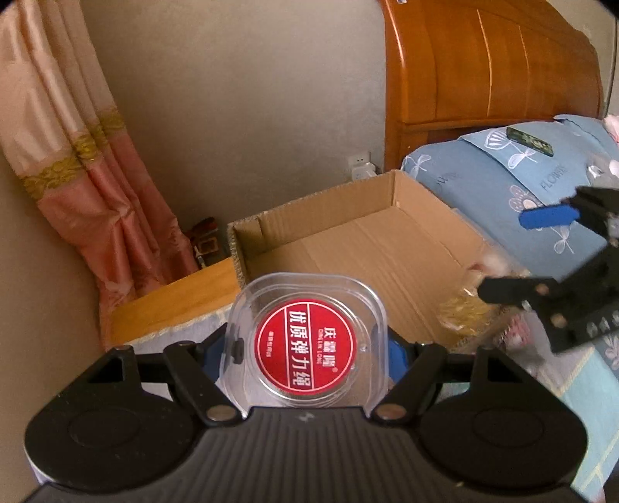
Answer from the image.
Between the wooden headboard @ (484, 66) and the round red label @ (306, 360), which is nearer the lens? the round red label
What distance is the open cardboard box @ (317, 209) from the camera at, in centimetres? approximately 37.3 centimetres
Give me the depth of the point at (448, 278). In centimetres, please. approximately 31.4 centimetres
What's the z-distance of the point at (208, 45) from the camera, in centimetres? approximately 54.9 centimetres
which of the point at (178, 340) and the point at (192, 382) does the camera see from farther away the point at (178, 340)
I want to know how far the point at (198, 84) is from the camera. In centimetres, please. approximately 61.7 centimetres
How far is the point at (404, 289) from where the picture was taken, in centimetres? approximately 31.5 centimetres
